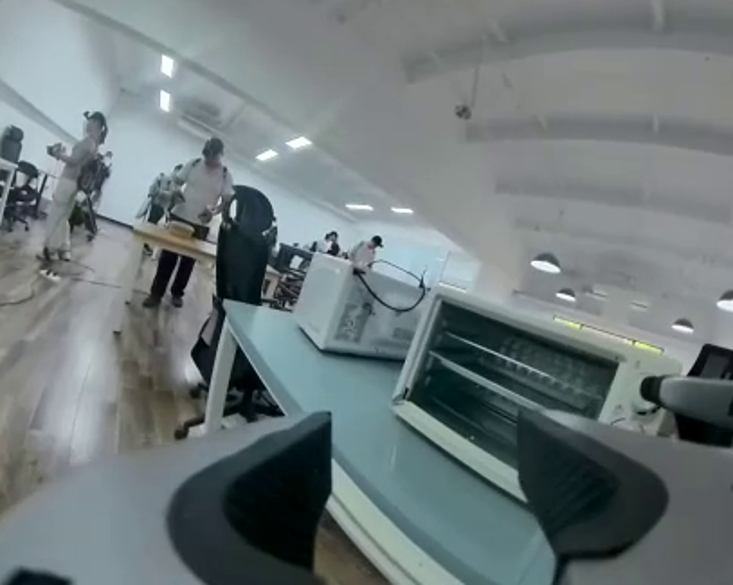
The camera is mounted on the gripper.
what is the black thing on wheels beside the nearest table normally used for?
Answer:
it's an office chair, used for sitting on while working at a desk or table.
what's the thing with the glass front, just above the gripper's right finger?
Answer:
a toaster oven
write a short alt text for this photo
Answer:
a tilted gripper view of a bright open workspace with kitchen appliances on a table and people standing in the background.
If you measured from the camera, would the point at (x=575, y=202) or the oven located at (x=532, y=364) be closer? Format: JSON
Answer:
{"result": "oven located at (x=532, y=364)"}
